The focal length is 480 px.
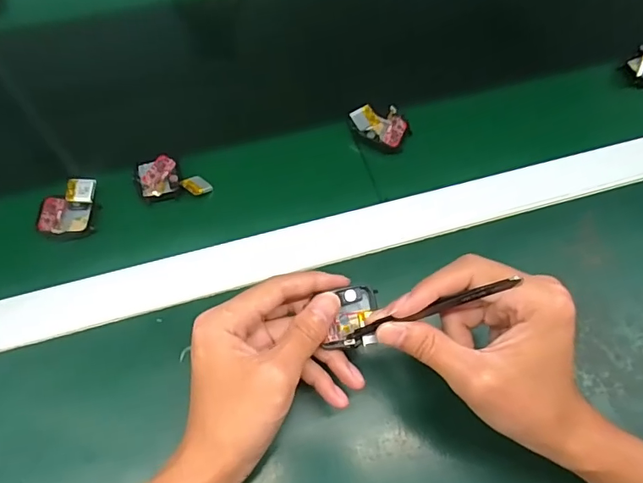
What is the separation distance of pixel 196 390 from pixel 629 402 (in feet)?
0.995

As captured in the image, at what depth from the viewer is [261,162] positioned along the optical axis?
1.442ft

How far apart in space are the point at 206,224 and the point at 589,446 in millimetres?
314

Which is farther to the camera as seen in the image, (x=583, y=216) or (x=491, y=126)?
(x=491, y=126)

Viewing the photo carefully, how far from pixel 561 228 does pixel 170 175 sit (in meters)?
0.330

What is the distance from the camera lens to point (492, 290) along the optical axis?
25.8 cm

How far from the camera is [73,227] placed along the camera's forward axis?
390 mm

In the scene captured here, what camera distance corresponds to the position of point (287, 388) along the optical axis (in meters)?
0.262

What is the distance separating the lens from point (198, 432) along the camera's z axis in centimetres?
26.2

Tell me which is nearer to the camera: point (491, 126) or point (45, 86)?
point (491, 126)

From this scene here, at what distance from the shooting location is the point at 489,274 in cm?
25.9

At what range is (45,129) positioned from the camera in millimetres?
789

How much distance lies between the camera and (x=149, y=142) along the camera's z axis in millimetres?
905

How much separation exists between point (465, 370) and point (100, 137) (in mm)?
801

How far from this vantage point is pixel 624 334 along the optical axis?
0.368 meters

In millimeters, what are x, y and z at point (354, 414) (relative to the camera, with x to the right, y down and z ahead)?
(23, 126, 342)

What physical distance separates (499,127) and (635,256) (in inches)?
8.04

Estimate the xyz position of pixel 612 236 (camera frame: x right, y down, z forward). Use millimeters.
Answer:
(245, -4, 408)

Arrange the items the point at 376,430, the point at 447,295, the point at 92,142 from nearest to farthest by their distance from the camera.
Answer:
1. the point at 447,295
2. the point at 376,430
3. the point at 92,142

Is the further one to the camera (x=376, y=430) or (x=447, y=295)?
(x=376, y=430)

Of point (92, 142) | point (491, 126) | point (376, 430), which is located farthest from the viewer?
point (92, 142)

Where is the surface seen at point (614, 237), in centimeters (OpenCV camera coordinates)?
(24.7, -0.3, 40.7)

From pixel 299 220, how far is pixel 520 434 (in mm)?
242
